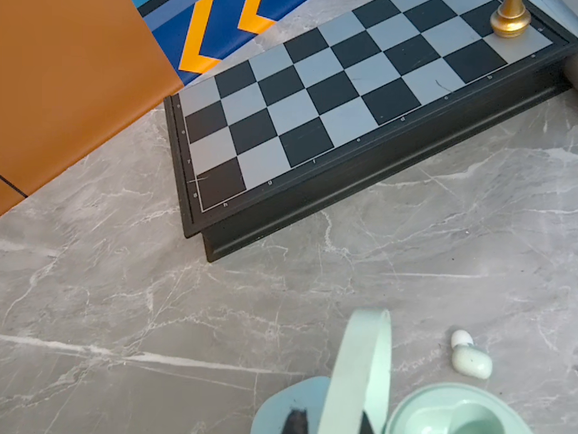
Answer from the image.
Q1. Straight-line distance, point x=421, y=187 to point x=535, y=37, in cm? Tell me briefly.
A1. A straight line from point x=421, y=187 to point x=535, y=37 would be 13.9cm long.

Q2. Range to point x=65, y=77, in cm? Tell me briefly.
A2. Looking through the camera, point x=65, y=77 is about 43.4cm away.

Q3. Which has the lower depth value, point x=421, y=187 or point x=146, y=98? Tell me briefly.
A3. In the comparison between point x=421, y=187 and point x=146, y=98, the closer to the camera is point x=421, y=187.

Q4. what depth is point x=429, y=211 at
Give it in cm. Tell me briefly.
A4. Point x=429, y=211 is at a depth of 29.8cm.

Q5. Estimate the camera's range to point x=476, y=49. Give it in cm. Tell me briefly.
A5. The range from the camera to point x=476, y=49 is 31.1cm.

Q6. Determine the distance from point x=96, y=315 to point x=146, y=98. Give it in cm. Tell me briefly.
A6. Straight-line distance, point x=96, y=315 to point x=146, y=98: 24.2cm.

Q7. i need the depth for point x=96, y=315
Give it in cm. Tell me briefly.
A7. The distance from the camera to point x=96, y=315 is 34.8cm.

